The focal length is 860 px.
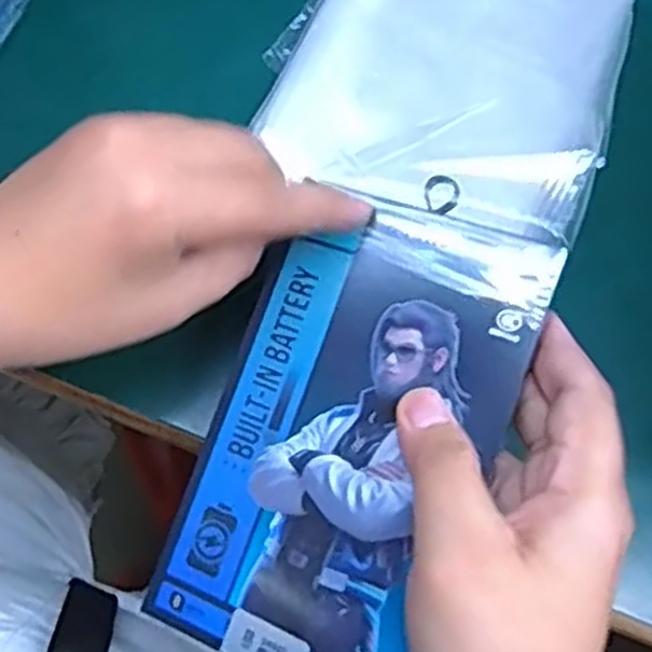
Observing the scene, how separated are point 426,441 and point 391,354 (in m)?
0.036

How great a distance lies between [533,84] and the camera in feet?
1.197

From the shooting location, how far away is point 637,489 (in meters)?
0.333

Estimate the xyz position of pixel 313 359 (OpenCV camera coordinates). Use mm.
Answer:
(-5, 11, 298)

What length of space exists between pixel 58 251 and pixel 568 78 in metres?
0.234

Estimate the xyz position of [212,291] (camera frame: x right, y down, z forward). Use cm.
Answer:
(-3.9, -1.2, 28.9)

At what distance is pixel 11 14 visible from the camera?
0.374 m

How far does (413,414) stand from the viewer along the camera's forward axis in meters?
0.277

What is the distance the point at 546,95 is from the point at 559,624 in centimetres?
22.1

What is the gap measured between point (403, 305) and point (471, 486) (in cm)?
6.9

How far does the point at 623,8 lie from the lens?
38.9 centimetres

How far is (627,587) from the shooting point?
322 mm

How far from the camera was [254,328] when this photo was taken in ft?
1.004

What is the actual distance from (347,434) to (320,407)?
0.013m

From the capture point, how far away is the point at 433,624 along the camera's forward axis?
241 millimetres

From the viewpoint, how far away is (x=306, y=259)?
0.303 metres

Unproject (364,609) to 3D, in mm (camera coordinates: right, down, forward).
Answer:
(11, 90, 278)
